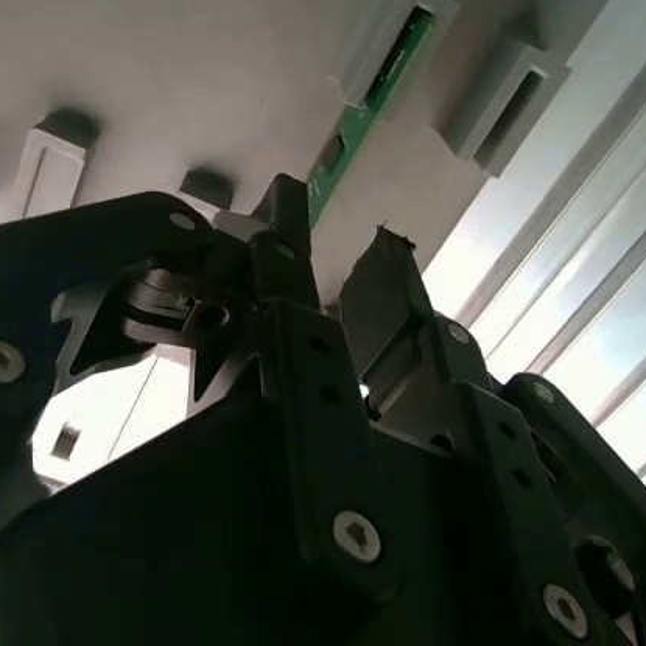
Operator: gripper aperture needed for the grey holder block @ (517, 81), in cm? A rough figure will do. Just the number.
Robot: 2
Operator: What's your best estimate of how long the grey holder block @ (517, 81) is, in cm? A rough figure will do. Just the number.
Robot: 3
